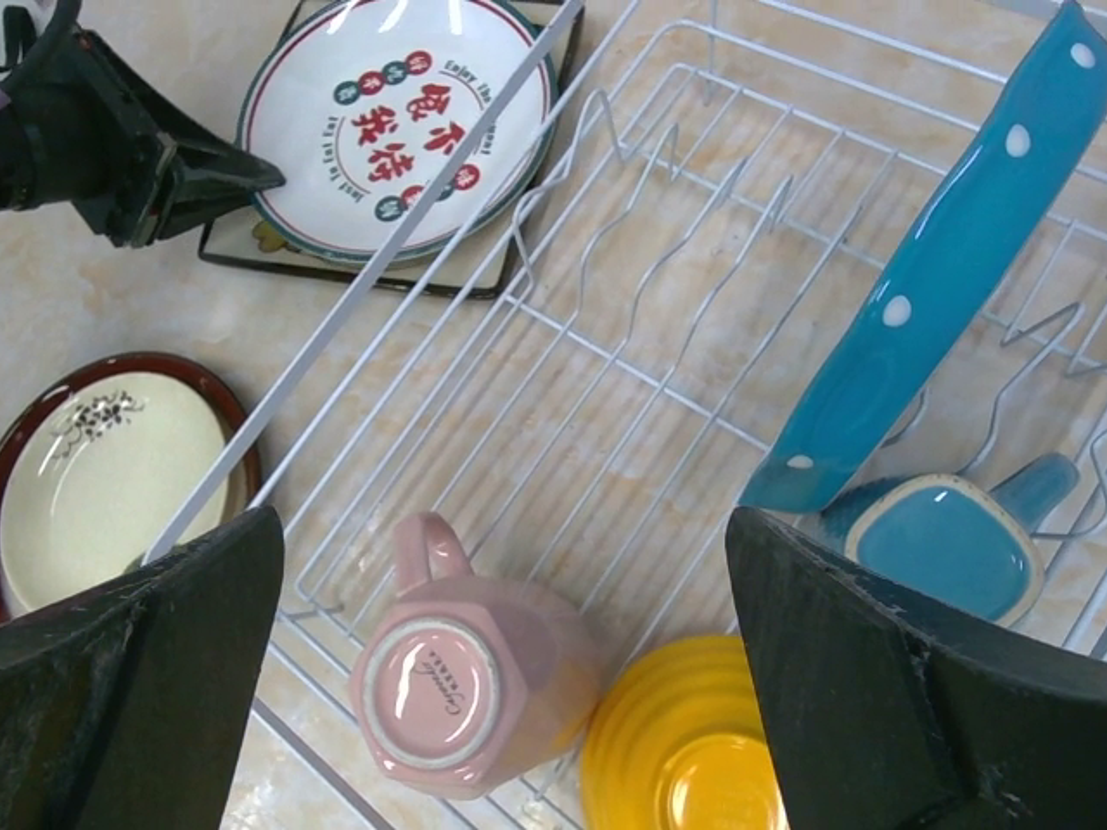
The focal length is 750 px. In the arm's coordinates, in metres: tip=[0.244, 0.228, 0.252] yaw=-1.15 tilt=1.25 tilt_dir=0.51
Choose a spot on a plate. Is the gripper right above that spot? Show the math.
Plate: pixel (109, 448)
Going straight down, the gripper lands at: (628, 634)
Gap right in the picture: about -0.306 m
Gap up in the picture: about 0.112 m
Picture right, in the arm's axes = (cos(yaw), sin(yaw)) = (cos(-1.15), sin(-1.15)) = (0.408, -0.913)
Picture up, in the arm's axes = (-sin(yaw), cos(yaw)) = (0.913, 0.408)
Move = gap right * picture right + gap up * picture up = -0.306 * (0.408, -0.913) + 0.112 * (0.913, 0.408) = (-0.023, 0.325) m
Target = tip + move = (0.244, 0.228) + (-0.023, 0.325) = (0.221, 0.553) m
Distance to move = sqrt((-0.023)^2 + 0.325^2) = 0.326 m
Lined up (within 0.02 m)? 0.326 >= 0.02, so no
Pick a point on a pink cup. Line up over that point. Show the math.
Pink cup: pixel (479, 670)
Going straight down, the gripper lands at: (628, 634)
Gap right in the picture: about -0.035 m
Gap up in the picture: about -0.023 m
Picture right, in the arm's axes = (cos(yaw), sin(yaw)) = (cos(-1.15), sin(-1.15)) = (0.408, -0.913)
Picture up, in the arm's axes = (-sin(yaw), cos(yaw)) = (0.913, 0.408)
Move = gap right * picture right + gap up * picture up = -0.035 * (0.408, -0.913) + (-0.023) * (0.913, 0.408) = (-0.035, 0.023) m
Target = tip + move = (0.244, 0.228) + (-0.035, 0.023) = (0.209, 0.251) m
Distance to move = sqrt((-0.035)^2 + 0.023^2) = 0.042 m
Lined up before the move (within 0.02 m)? 0.042 >= 0.02, so no
